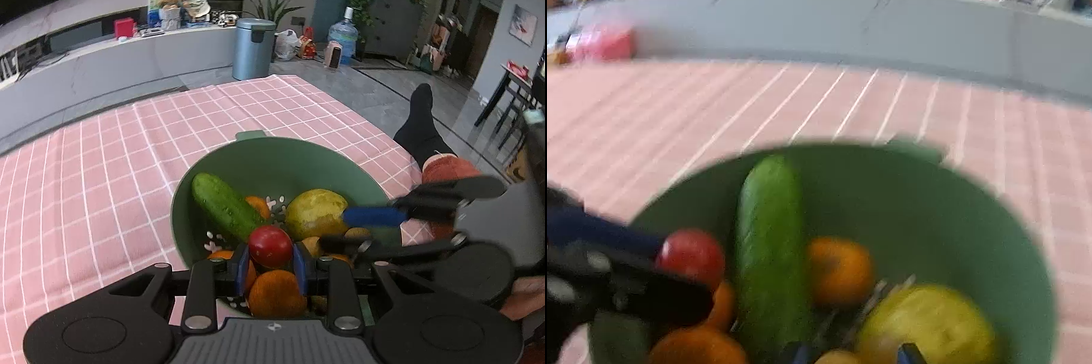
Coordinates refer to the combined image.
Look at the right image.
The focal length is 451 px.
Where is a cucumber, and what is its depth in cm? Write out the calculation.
Pixel: (771, 250)
Opposite edges: (735, 265), (809, 260)
Apparent span = sqrt((809 - 735)^2 + (265 - 260)^2) = 74 px
Real span ≈ 3.4 cm
Distance = focal length * real span / apparent span = 451 * 3.4 / 74 = 20.7 cm
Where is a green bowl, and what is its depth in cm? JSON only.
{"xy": [919, 202], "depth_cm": 24.2}
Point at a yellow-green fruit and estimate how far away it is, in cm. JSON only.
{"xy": [926, 328], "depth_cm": 17.6}
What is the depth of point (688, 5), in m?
1.592
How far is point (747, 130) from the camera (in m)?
0.416
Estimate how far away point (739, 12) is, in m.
1.577
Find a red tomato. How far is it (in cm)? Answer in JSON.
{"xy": [693, 253], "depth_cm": 14.9}
